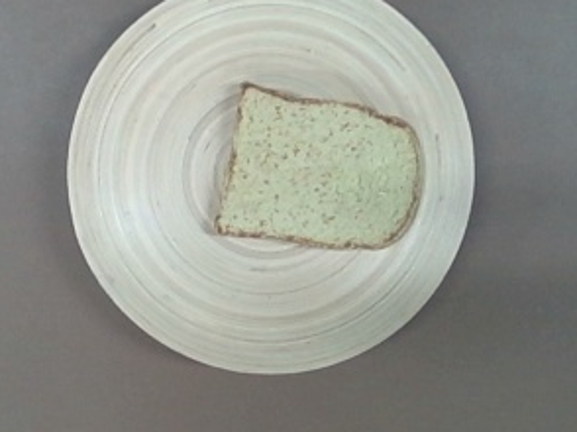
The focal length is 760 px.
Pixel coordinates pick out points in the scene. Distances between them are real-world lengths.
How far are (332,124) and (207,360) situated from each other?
0.671 ft

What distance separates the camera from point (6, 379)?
60.5cm

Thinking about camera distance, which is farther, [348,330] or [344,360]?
[344,360]

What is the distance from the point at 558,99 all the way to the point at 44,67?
1.326 ft

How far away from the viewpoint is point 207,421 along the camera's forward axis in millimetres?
630

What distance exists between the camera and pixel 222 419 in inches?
24.86

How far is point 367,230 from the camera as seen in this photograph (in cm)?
58.3

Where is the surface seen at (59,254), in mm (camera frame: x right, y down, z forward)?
(-185, 31, 600)

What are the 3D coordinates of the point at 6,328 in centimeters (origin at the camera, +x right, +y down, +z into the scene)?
(-23.0, 9.3, 60.0)

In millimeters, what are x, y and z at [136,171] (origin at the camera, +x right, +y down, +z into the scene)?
(-117, -34, 576)

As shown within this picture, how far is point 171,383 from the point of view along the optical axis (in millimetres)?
623

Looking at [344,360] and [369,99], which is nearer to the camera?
[369,99]

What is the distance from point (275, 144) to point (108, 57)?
140 millimetres

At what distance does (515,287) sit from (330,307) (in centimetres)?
15.6

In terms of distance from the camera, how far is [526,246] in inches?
25.18

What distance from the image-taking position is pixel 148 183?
1.906 feet

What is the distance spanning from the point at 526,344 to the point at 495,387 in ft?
0.14

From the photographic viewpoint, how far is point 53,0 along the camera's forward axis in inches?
22.55

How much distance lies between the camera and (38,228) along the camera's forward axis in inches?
23.42

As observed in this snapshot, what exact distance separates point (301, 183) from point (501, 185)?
0.17 m
